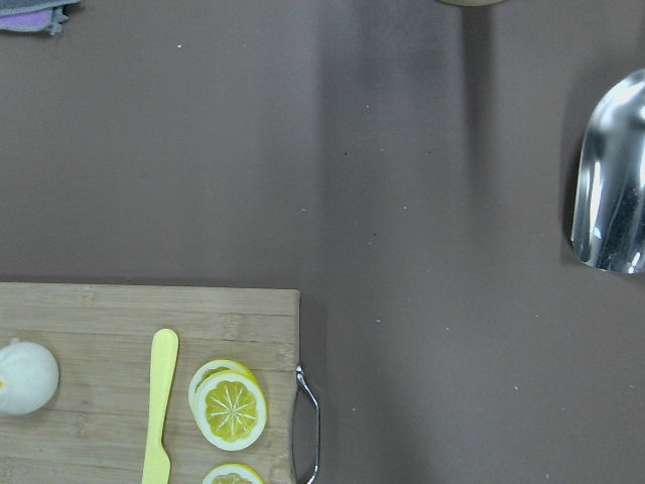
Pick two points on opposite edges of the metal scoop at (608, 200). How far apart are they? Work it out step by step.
Actual size ≈ 13.1 cm
Endpoints: (608, 92), (608, 270)
Size in pixels = 270 - 92 = 178 px
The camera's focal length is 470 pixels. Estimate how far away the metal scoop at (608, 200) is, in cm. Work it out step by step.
Distance from the camera = focal length × actual size / size in pixels = 470 × 13.1 / 178 = 34.6 cm
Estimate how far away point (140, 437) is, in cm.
39.2
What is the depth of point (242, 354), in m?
0.384
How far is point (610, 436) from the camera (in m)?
0.355
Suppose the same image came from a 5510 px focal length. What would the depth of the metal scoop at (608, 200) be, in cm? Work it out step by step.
Distance from the camera = focal length × actual size / size in pixels = 5510 × 13.1 / 178 = 405.5 cm
